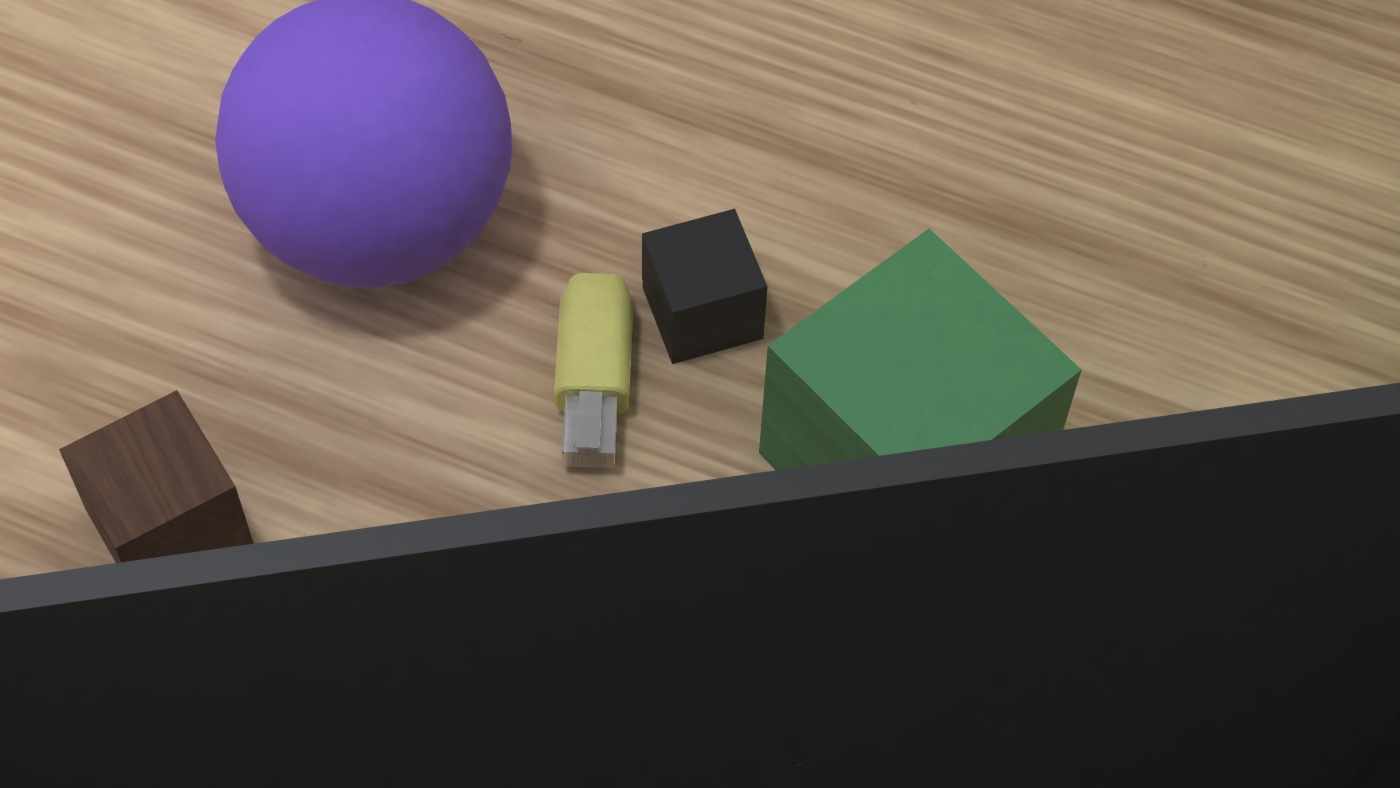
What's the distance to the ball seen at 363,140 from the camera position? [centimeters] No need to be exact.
51 cm.
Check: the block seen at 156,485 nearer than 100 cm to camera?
Yes.
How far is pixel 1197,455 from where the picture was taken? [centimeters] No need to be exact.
35 cm.
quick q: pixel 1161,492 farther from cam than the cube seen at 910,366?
No.
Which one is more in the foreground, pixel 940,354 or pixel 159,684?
Pixel 159,684.
